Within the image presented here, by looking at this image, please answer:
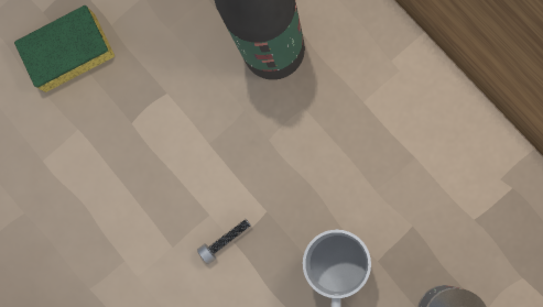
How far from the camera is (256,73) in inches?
34.03

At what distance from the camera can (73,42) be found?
0.88 meters

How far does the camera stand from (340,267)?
827 mm

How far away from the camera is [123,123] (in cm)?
88.5

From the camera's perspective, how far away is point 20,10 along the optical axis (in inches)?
36.28

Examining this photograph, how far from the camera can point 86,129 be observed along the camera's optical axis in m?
0.89

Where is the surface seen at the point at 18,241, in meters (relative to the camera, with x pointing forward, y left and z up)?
(0.878, 0.306, -0.107)

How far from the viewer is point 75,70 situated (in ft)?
2.89

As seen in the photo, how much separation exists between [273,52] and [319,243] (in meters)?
0.23

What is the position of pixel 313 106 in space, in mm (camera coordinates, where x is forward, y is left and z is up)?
(863, -50, 57)

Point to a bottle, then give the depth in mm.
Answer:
(258,6), 663 mm

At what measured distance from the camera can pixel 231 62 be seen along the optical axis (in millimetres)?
882

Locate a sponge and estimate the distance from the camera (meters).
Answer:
[64,48], 0.875 meters
